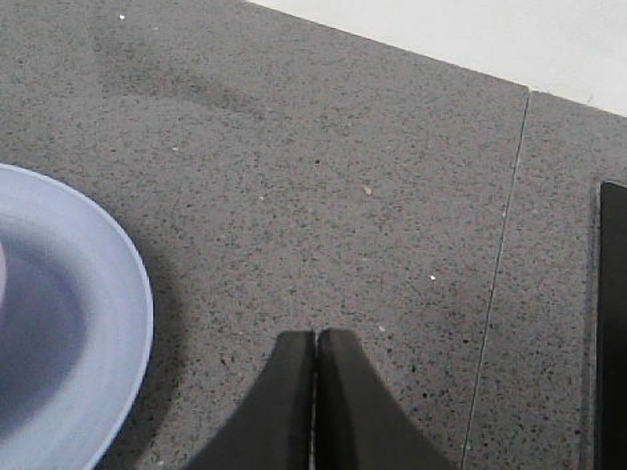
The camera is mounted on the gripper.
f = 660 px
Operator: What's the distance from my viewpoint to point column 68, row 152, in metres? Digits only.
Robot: 0.407
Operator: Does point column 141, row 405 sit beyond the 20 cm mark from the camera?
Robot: yes
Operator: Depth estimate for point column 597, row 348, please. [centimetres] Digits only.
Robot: 35.9
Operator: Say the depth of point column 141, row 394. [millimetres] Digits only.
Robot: 304
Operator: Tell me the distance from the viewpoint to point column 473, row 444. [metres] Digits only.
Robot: 0.310
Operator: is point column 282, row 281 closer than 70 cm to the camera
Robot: yes
